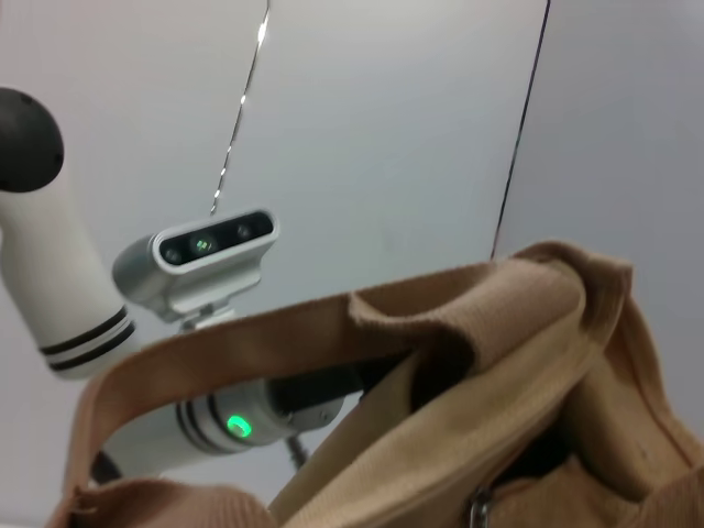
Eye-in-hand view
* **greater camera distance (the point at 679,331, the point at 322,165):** The point at 322,165.
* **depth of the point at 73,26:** 739mm.
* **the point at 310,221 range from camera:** 842mm.
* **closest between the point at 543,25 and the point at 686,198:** The point at 686,198.
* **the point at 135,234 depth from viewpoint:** 767mm.
